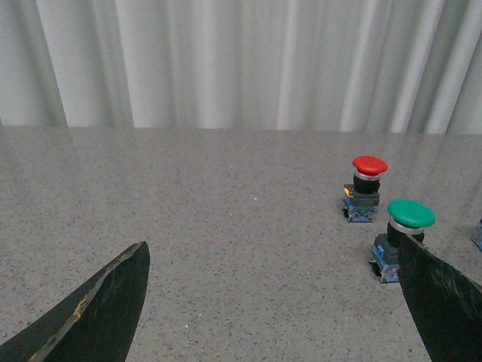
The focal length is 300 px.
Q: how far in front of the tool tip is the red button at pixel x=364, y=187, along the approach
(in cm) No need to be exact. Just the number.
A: 23
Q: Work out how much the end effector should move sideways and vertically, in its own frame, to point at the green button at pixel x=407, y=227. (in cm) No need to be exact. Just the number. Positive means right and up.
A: (14, -9)
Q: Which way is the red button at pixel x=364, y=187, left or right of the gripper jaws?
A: right
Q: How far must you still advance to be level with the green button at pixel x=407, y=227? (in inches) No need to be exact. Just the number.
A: 5
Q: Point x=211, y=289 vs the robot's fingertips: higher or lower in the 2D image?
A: lower
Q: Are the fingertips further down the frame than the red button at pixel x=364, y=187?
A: yes
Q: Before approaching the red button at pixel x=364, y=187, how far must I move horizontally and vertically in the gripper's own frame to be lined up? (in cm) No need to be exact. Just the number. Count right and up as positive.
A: (14, -11)
